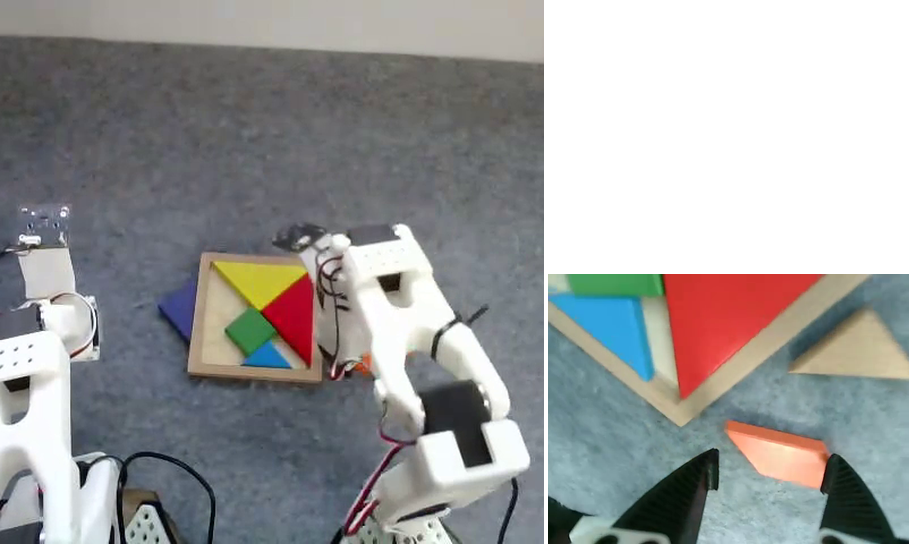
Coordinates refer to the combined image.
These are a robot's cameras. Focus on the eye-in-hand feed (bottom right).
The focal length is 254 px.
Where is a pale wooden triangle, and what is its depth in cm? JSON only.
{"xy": [855, 358], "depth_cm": 9.0}
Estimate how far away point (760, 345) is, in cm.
9.4
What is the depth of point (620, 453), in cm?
15.3
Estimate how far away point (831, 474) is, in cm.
10.3
